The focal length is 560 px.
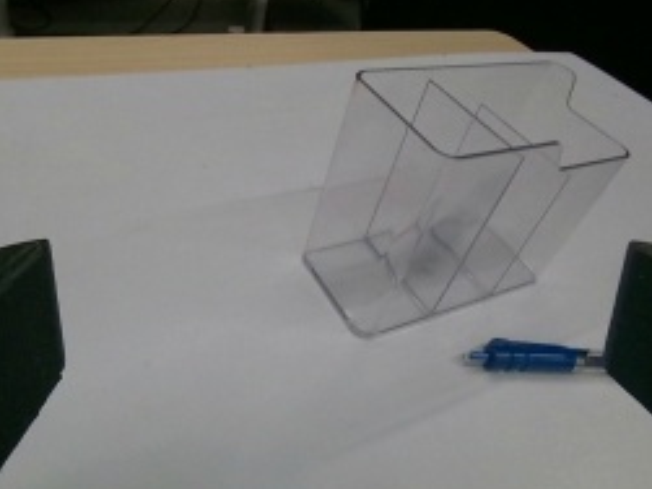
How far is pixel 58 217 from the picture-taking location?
0.877 feet

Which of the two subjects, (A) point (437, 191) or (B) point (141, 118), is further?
(B) point (141, 118)

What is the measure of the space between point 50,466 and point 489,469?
0.16 meters

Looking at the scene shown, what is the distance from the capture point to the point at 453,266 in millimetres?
249

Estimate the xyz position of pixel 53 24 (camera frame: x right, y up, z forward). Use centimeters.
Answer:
(-82.8, 66.7, 166.2)

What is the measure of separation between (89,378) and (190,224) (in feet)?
0.33

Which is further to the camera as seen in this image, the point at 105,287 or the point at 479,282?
the point at 479,282

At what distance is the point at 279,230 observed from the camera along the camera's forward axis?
0.983 ft

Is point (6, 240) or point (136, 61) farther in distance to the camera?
point (136, 61)

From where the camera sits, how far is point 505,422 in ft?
0.80

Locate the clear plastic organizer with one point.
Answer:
(463, 191)

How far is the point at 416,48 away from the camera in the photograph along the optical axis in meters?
0.59

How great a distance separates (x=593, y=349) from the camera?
290 millimetres

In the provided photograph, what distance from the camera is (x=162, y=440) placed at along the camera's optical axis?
199 mm

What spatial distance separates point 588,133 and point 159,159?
22.6 cm

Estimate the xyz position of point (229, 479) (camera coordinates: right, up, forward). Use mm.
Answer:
(-34, -83, 195)

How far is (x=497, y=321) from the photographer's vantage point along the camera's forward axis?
0.949 ft

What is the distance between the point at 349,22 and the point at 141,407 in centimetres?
220.6
